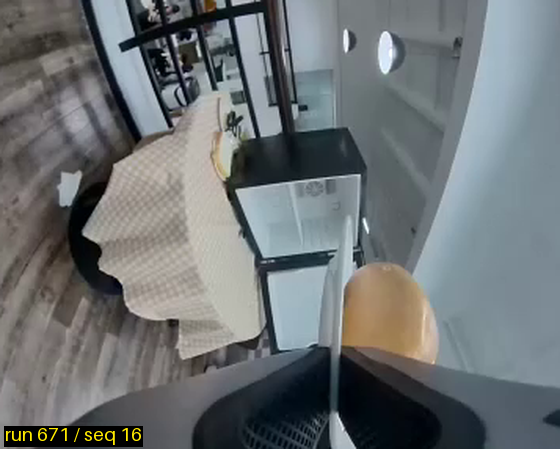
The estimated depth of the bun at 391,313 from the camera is 112 millimeters.
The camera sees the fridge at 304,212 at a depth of 1157 millimeters.
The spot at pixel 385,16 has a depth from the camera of 3153 millimeters.
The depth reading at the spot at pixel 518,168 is 1403 millimeters.
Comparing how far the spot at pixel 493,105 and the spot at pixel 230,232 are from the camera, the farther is the spot at pixel 493,105.
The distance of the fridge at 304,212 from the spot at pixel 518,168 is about 1992 millimeters.
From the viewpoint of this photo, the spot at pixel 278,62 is 1126 millimeters away.
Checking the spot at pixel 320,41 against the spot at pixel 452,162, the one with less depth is the spot at pixel 452,162.
